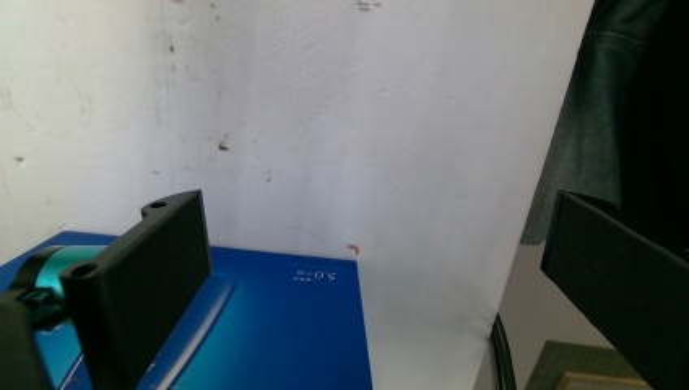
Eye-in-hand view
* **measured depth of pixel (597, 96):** 35.7cm.
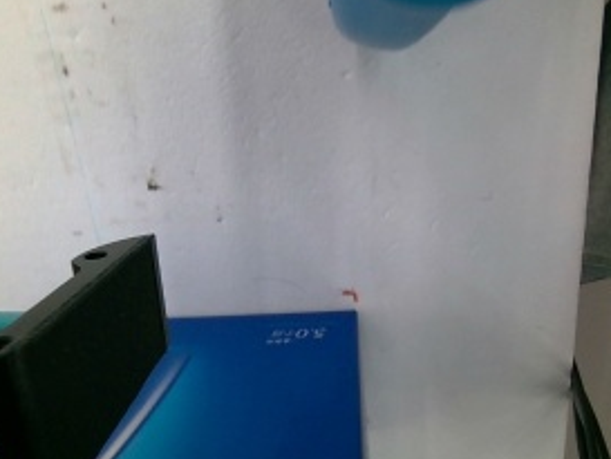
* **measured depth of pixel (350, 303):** 30.7cm.
